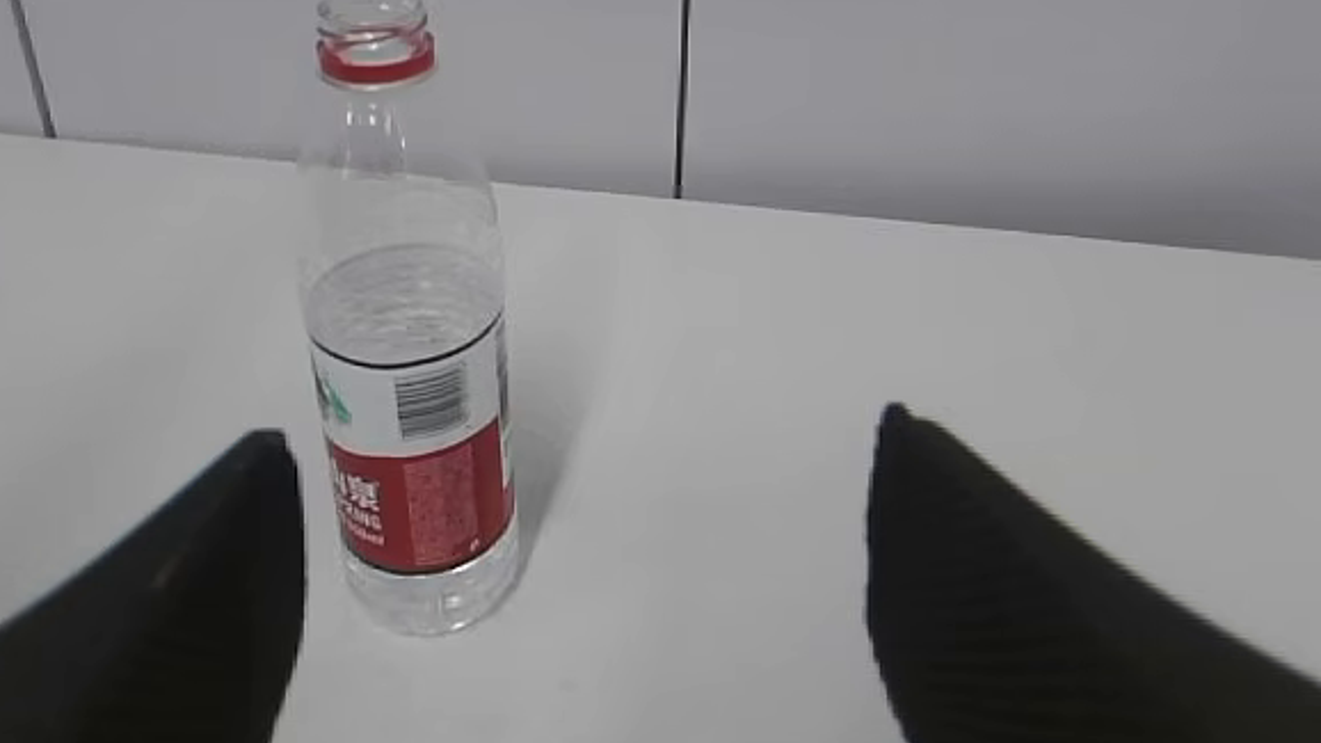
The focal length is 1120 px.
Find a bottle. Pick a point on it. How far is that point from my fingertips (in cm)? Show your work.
Where the fingertips would meet: at (584, 491), depth ~ 12.1 cm
Bottle: at (403, 250), depth ~ 32.0 cm
Ahead = object depth - fingertip depth = 32.0 - 12.1 = 19.9 cm
Right of the fingertips ~ -5.4 cm
Down from the fingertips ~ -2.7 cm
Distance = sqrt(ahead**2 + right**2 + down**2) = sqrt(19.9**2 + (-5.4)**2 + (-2.7)**2) = 20.8 cm
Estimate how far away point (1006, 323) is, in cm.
55.0
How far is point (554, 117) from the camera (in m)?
0.668
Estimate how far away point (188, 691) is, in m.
0.089
